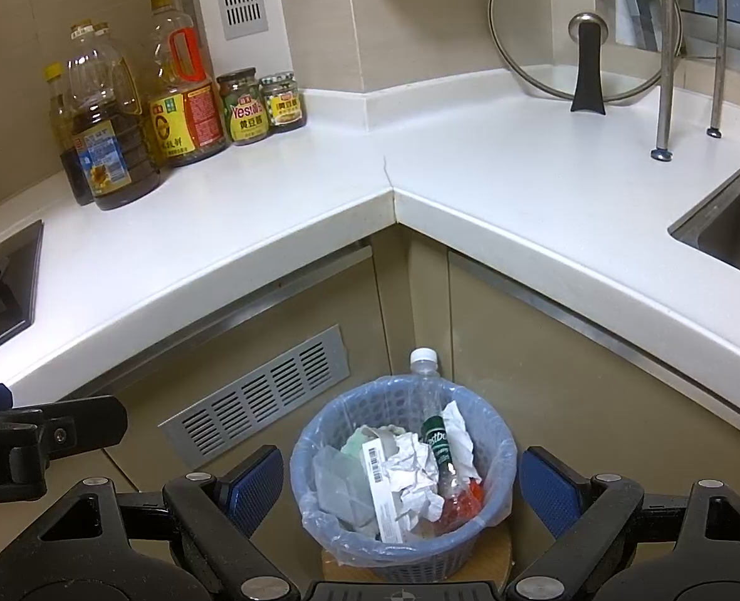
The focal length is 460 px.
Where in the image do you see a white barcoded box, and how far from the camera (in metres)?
(381, 487), 0.453 metres

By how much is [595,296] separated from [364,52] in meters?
0.491

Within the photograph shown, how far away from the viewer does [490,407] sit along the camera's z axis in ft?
1.704

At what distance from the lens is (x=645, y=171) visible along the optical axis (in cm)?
45.5

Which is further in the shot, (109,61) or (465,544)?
(109,61)

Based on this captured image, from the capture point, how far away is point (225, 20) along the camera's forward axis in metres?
0.667

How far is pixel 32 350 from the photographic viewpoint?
33.8 cm

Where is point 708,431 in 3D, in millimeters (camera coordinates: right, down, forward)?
(249, 92, 271)

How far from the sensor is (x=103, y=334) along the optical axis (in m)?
0.341

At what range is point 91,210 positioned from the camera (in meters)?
0.631

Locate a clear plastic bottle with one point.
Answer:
(425, 378)

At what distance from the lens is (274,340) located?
0.481 meters

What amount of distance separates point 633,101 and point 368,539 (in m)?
0.822

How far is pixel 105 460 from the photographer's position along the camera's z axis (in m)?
0.400

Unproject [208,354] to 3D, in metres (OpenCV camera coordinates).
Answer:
(-0.158, 0.051, 0.438)

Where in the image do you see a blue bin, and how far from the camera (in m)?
(485, 428), 0.515 m

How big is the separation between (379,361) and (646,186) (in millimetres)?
378

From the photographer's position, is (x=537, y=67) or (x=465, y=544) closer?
(x=465, y=544)

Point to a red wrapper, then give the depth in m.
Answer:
(460, 509), 0.428 m

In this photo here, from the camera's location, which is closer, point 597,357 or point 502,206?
point 597,357

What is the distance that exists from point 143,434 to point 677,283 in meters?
0.493
